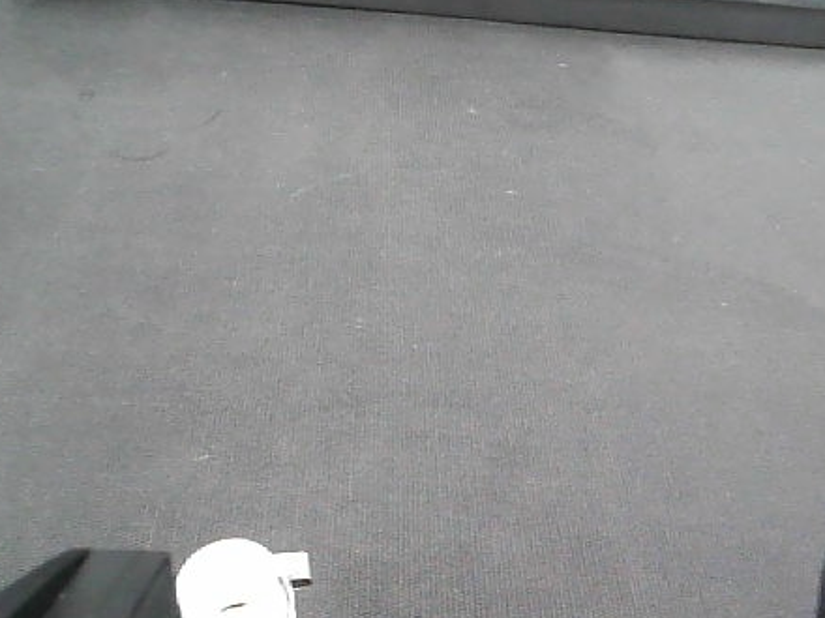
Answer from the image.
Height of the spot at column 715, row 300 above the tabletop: 0.0 inches
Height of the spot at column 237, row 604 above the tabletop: 3.5 inches
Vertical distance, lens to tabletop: 14.4 inches
